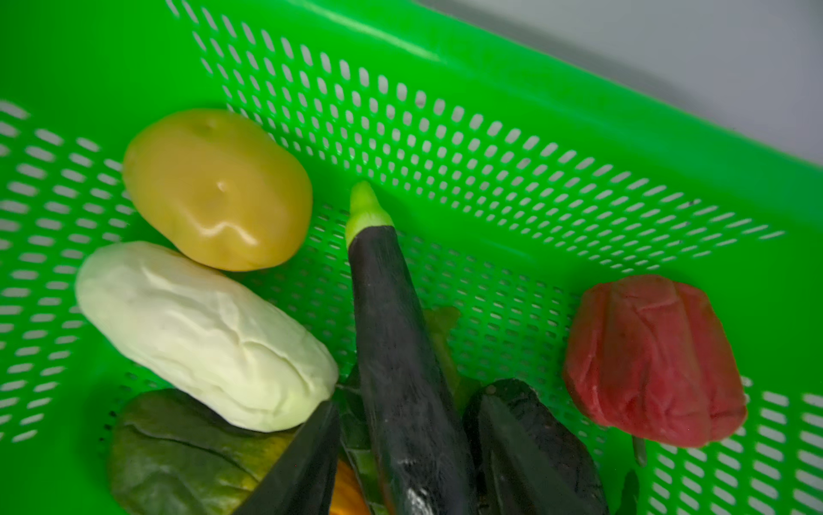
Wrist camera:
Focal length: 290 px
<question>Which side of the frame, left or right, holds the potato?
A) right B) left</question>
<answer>B) left</answer>
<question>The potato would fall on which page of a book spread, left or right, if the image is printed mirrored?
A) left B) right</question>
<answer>B) right</answer>
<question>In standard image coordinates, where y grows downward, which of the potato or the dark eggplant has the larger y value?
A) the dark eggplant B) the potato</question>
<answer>A) the dark eggplant</answer>
